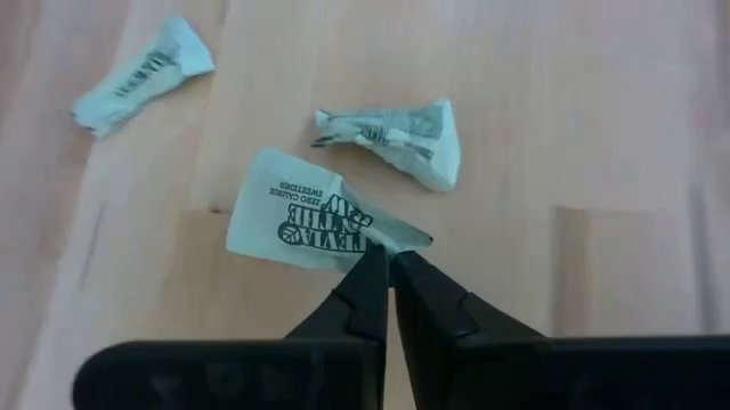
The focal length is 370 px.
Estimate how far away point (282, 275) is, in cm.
12.8
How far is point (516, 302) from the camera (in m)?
0.118
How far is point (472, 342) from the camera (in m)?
0.058
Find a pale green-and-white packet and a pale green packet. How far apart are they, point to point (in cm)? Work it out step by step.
Pale green-and-white packet: pixel (412, 136), depth ≈ 12.3 cm
Pale green packet: pixel (176, 58), depth ≈ 14.6 cm
Difference across the image ≈ 9.7 cm
Depth difference = 14.6 - 12.3 = 2.3 cm
Total distance = √(difference across the image² + depth difference²) = √(9.7² + 2.3²) = 10.0 cm
